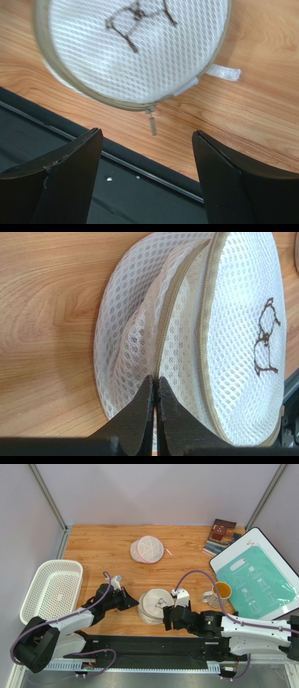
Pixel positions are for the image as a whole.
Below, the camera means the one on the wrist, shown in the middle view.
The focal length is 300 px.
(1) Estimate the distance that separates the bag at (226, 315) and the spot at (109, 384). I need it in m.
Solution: I get 0.079 metres.
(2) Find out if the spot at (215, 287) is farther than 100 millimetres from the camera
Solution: yes
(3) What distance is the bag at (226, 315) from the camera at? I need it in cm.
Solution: The depth is 17.0 centimetres.
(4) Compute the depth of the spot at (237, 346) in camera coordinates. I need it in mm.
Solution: 181 millimetres from the camera.
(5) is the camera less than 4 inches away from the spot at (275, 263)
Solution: no
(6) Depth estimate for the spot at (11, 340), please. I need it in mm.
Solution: Somewhere near 149 millimetres.
